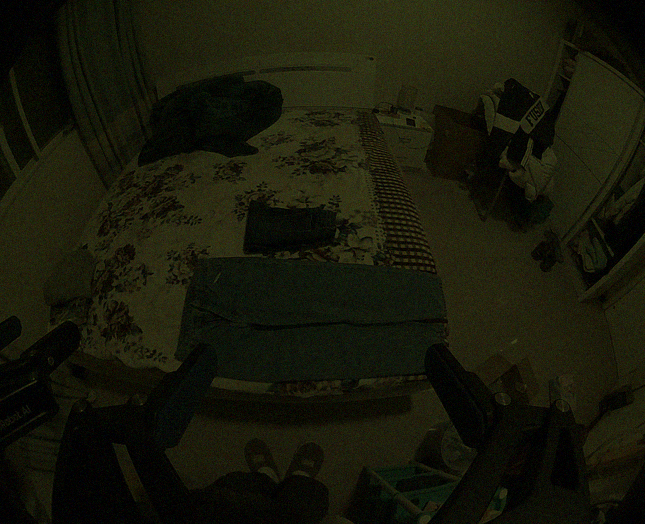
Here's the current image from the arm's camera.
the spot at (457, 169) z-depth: 156.4 centimetres
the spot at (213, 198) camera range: 86.0 centimetres
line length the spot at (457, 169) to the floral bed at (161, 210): 190.6 centimetres
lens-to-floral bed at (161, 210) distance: 83.2 centimetres
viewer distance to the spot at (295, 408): 83.6 centimetres
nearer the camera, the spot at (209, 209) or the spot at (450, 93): the spot at (209, 209)
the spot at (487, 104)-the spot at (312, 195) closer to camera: the spot at (312, 195)
